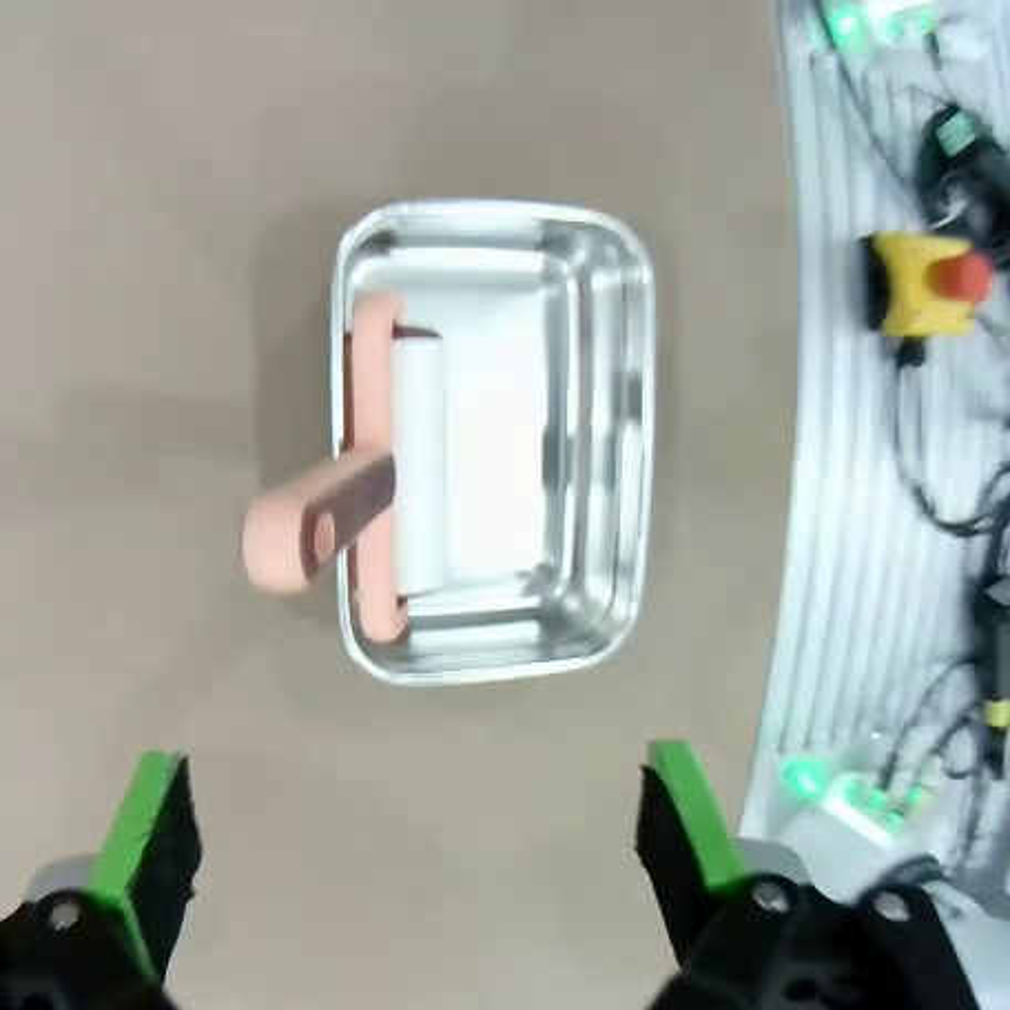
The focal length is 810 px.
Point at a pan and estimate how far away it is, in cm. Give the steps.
Location: (621, 441)
Edges: (491, 200), (491, 681)
Span in the image = 681 − 200 = 481 px
Actual span ≈ 18.7 cm
Depth = focal length × actual span ÷ span in the image = 810 × 18.7 ÷ 481 = 31.5 cm
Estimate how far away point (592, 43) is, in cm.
32.4
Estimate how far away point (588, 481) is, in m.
0.36
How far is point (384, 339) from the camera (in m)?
0.28
